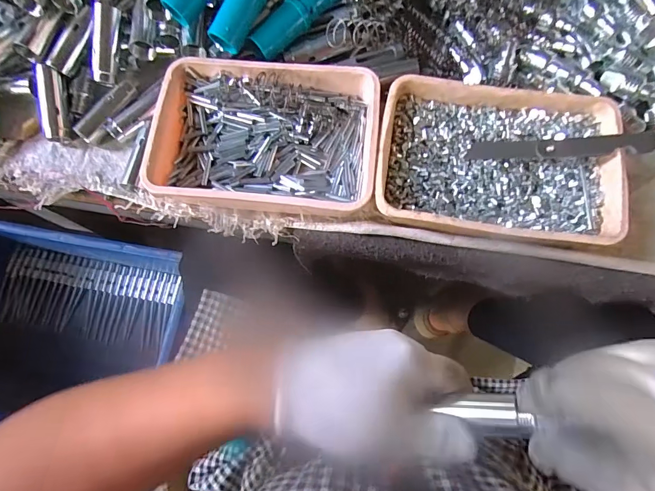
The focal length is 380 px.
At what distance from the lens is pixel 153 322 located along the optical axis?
2.112 feet

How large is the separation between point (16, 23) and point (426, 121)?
39.9cm

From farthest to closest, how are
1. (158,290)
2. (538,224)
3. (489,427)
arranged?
1. (158,290)
2. (538,224)
3. (489,427)

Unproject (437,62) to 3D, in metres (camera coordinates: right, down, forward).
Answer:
(0.113, -0.187, 0.389)

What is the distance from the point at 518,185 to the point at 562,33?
0.155m

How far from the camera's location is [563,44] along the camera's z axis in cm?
35.0

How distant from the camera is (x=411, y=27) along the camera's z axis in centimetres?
38.6

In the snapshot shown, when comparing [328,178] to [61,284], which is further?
[61,284]

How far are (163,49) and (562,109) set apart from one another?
396 millimetres

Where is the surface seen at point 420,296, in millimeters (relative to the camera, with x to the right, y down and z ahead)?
(222, 121, 911)

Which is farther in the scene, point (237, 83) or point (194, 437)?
point (237, 83)

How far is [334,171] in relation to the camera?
35.7 centimetres

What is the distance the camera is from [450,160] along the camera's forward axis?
35.0cm

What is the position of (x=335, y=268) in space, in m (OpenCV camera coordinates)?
(0.014, 0.044, 0.718)

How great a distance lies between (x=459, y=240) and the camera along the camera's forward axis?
0.336 metres

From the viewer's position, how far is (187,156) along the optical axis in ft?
1.211

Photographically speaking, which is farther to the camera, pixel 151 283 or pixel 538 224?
pixel 151 283

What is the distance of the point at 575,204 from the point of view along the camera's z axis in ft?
1.077

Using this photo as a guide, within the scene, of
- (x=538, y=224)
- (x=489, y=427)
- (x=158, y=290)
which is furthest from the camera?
(x=158, y=290)

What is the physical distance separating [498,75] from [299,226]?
235 mm

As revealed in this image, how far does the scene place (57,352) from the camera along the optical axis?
2.150 feet

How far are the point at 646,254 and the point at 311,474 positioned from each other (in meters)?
0.336

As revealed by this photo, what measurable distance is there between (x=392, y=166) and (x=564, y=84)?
17.5 cm
